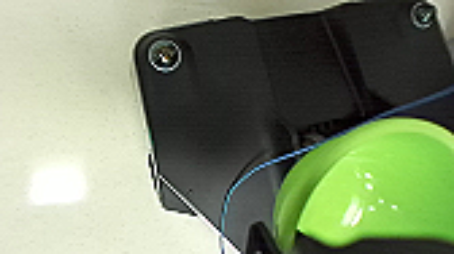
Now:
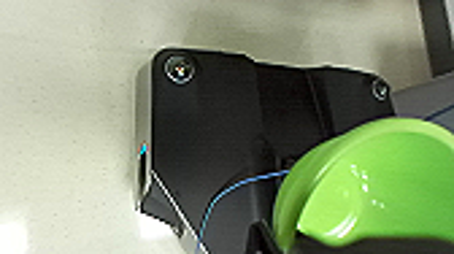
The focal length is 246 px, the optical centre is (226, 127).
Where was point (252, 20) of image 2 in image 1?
out of view
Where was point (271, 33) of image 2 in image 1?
out of view
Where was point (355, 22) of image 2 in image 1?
out of view
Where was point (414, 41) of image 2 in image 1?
out of view
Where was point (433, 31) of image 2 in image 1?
out of view
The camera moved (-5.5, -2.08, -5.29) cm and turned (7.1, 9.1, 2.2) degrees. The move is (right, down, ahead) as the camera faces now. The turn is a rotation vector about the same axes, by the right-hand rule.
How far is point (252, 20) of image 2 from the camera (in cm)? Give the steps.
In image 1: out of view, so can't triangulate
Estimated depth ≈ 92.6 cm
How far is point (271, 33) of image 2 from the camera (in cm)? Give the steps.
In image 1: out of view, so can't triangulate
Estimated depth ≈ 94.8 cm
